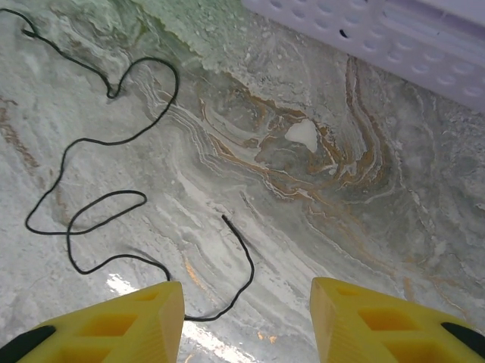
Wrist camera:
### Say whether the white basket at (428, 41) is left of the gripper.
no

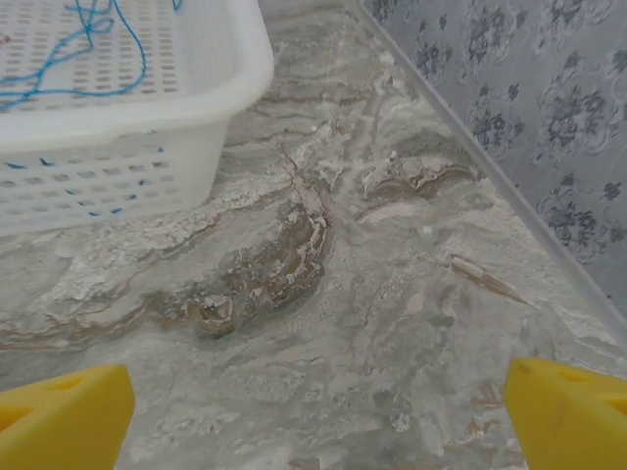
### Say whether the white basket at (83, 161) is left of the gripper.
yes

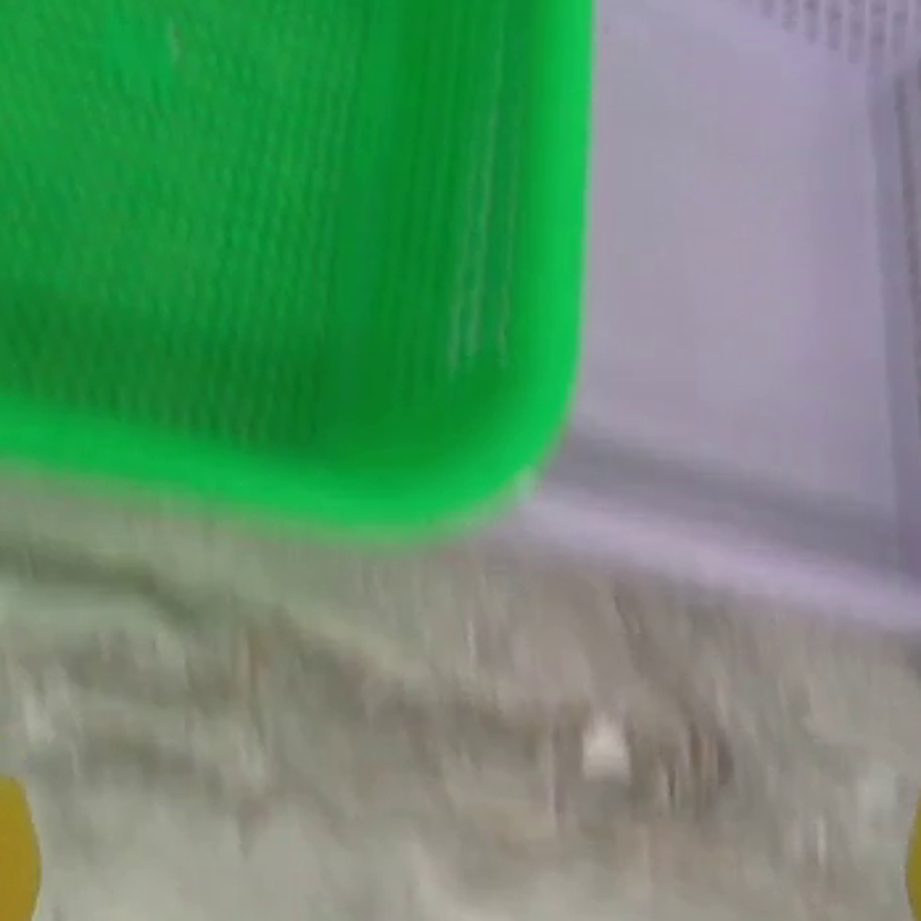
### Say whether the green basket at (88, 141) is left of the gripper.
yes

